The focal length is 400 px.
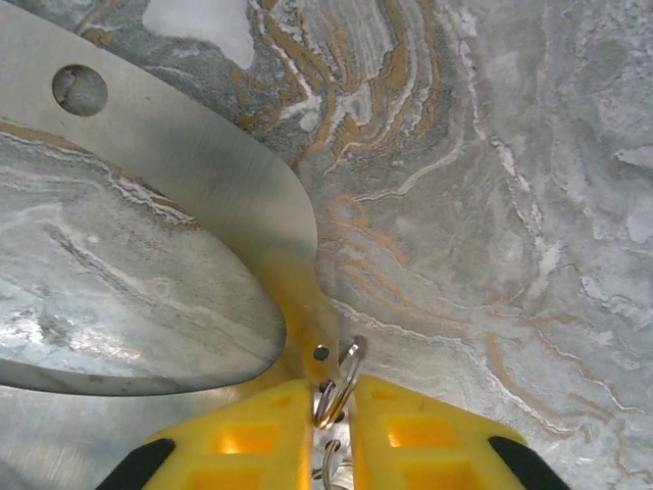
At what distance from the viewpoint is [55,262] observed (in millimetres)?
82

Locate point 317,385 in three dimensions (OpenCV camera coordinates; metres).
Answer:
(-0.003, 0.035, 0.101)

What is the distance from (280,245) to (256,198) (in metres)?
0.012

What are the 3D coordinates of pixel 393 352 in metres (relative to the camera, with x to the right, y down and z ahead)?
(0.017, 0.029, 0.106)

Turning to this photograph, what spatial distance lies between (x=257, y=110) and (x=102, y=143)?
0.032m

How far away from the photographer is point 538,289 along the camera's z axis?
112mm

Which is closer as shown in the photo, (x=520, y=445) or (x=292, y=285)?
(x=520, y=445)

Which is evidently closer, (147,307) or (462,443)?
(462,443)

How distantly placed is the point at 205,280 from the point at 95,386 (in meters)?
0.035

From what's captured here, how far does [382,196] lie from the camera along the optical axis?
9.5 centimetres

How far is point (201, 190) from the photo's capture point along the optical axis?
0.281 feet

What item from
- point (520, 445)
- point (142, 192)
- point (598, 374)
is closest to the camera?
point (520, 445)

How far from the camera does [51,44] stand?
7.4cm

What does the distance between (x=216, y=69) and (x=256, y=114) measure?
0.012 metres

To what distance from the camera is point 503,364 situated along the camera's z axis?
115mm

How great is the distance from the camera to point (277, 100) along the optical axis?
8.5 cm

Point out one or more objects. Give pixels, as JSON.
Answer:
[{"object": "small wire ring", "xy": [345, 373]}]

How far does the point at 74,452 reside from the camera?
0.304 ft
